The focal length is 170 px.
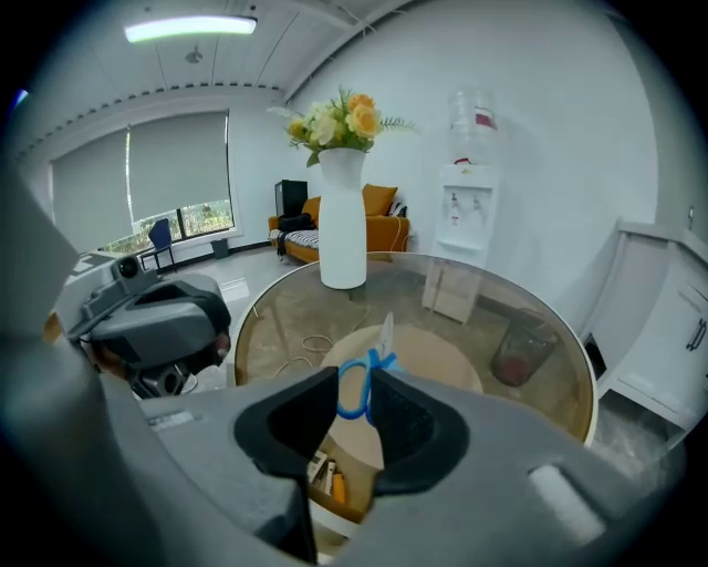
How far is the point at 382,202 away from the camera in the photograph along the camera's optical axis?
128.9 cm

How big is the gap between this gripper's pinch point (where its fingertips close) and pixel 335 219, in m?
0.230

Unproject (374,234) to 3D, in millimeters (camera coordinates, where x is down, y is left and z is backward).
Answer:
(-339, -128, -1106)

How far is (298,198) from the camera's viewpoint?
232.4 cm

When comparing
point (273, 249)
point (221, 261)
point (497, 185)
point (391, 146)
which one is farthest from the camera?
point (273, 249)

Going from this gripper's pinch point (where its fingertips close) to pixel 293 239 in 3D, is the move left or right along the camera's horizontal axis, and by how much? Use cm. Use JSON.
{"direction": "left", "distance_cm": 57.1}

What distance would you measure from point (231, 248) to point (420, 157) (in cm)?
306.3

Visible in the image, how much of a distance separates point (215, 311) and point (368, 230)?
1073 mm

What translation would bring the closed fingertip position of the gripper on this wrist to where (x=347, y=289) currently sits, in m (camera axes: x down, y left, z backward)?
(-0.042, 0.008, -0.212)

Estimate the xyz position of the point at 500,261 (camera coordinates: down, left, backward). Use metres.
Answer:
(-0.141, -0.931, -0.870)

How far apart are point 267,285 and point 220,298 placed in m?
1.483

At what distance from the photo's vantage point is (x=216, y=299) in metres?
0.075

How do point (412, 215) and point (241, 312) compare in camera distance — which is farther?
point (412, 215)

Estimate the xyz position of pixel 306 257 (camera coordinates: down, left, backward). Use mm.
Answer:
(-222, 410, -1363)

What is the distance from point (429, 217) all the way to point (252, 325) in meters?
1.315

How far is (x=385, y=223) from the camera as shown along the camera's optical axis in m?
1.127

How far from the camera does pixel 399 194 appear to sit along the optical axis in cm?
129.0

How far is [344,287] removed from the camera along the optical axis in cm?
31.6

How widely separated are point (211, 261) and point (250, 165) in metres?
1.763

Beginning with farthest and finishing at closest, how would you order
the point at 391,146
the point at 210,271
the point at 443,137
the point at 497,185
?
the point at 210,271 > the point at 391,146 > the point at 443,137 > the point at 497,185

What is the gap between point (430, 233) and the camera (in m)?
1.201

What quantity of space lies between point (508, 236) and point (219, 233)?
11.958ft

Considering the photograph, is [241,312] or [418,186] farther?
[418,186]

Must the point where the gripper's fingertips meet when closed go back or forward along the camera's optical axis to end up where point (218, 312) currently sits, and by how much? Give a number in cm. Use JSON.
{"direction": "back", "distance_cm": 3.4}

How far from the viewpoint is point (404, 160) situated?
1151mm

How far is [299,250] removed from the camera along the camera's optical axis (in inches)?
56.51

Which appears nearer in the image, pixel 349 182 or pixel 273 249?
pixel 349 182
